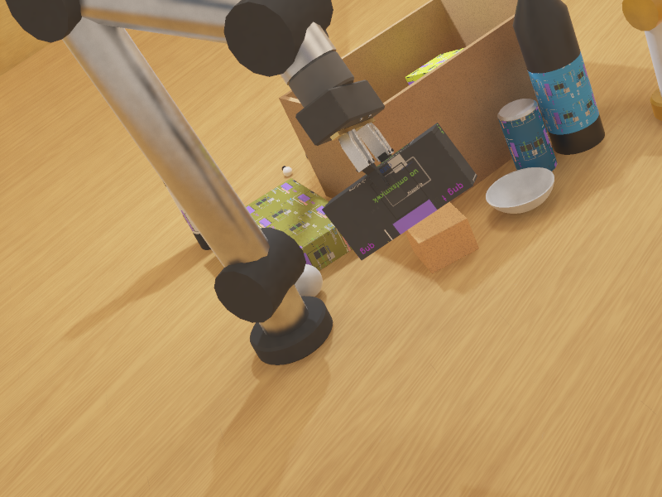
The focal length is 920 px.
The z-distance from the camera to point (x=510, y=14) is 1.64 meters.
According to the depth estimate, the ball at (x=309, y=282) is 1.46 meters from the camera.
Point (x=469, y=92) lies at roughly 1.52 meters from the camera.
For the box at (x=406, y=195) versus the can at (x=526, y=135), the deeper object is the can.
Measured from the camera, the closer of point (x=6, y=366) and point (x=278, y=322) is point (x=278, y=322).
